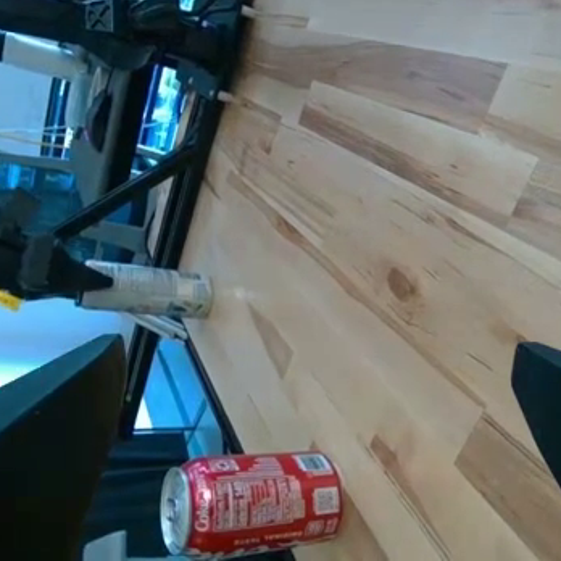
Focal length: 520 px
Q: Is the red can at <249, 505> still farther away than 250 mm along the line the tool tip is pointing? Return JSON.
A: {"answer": false}
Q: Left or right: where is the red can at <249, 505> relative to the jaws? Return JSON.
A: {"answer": "left"}
